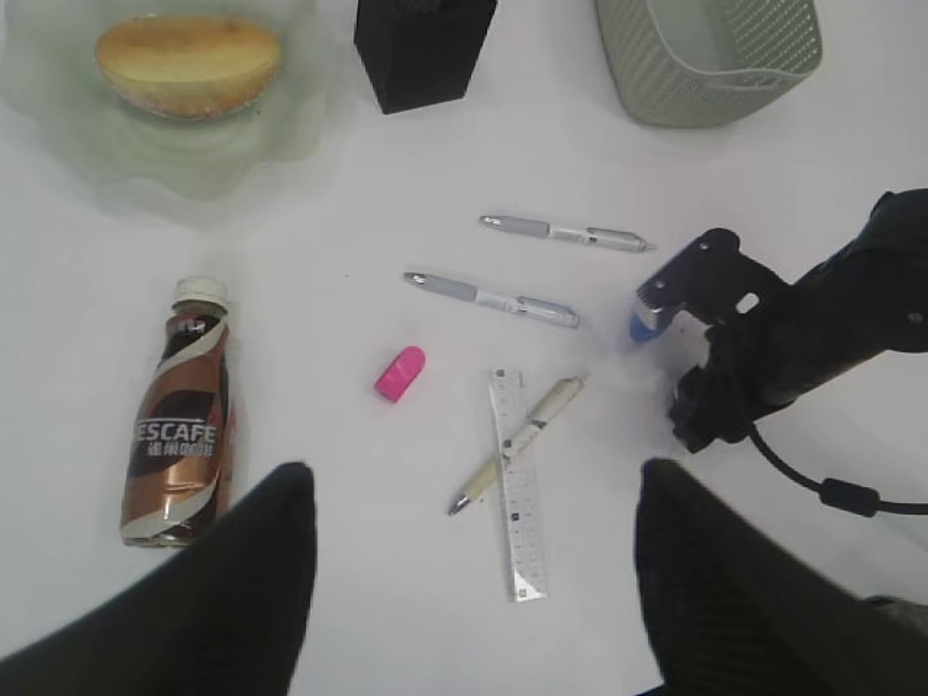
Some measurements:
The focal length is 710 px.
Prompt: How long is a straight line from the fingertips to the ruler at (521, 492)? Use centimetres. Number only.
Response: 38.6

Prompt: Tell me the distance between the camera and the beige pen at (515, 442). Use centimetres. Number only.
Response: 50.1

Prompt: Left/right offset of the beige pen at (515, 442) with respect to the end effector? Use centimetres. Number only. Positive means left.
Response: -3.1

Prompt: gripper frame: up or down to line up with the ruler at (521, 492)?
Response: down

